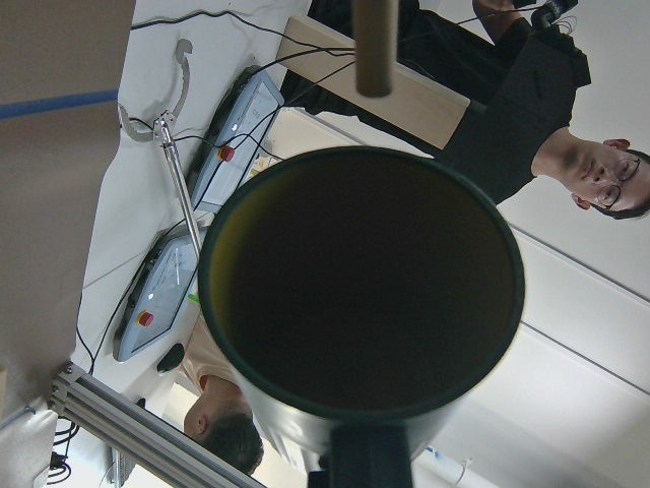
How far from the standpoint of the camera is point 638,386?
7.787 feet

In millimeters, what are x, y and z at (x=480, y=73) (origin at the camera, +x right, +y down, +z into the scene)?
(402, -448, 1222)

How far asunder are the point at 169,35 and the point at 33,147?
12.87 inches

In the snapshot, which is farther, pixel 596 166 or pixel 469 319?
pixel 596 166

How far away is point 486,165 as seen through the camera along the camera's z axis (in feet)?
3.20

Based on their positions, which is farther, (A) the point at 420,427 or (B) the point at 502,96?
(B) the point at 502,96

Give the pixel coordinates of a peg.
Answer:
(375, 46)

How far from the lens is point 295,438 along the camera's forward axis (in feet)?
0.34

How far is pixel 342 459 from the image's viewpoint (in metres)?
0.09

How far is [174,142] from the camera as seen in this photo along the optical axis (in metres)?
0.73

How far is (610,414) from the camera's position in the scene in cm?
248.2

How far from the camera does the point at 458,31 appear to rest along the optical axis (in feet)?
4.12

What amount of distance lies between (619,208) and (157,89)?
118.6 centimetres

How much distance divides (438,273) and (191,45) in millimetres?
638

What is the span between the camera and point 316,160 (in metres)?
0.12

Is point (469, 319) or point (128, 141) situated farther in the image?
point (128, 141)

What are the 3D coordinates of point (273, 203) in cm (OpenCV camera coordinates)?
(-1.4, -1.2, 12.8)

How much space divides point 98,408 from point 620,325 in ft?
7.90
